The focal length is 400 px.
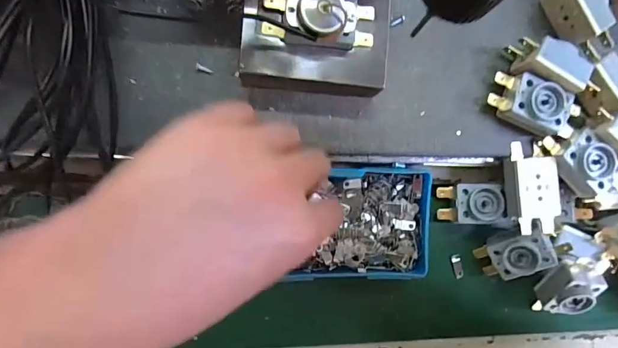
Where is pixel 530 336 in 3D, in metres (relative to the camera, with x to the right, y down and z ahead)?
(0.163, 0.120, 0.287)

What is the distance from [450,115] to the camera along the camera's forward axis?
252 mm

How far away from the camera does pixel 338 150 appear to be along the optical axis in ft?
0.806

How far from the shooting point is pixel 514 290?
0.291 meters

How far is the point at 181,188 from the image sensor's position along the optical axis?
0.153 meters

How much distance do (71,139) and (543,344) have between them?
1.103ft

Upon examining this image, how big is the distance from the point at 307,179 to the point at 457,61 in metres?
0.141

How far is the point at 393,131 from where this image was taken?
0.817 feet

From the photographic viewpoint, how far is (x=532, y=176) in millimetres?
247

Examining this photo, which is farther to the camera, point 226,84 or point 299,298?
point 299,298

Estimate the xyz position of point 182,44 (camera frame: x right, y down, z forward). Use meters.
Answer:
(-0.073, -0.076, 0.236)

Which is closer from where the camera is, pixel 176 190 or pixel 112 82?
pixel 176 190

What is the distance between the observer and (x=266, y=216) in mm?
165

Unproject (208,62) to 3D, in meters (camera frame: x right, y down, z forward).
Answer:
(-0.059, -0.066, 0.239)

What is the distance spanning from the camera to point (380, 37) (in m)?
0.223

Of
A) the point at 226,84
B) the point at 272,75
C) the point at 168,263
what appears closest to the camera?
the point at 168,263

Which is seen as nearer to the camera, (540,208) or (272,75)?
(272,75)

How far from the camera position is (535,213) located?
24.9cm

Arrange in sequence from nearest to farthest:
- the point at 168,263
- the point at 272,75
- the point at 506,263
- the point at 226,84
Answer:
the point at 168,263 < the point at 272,75 < the point at 226,84 < the point at 506,263

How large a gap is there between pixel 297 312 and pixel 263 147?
0.160 metres

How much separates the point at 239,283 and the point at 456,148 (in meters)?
0.165

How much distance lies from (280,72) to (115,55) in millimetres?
93

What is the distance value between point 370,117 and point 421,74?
0.144 ft
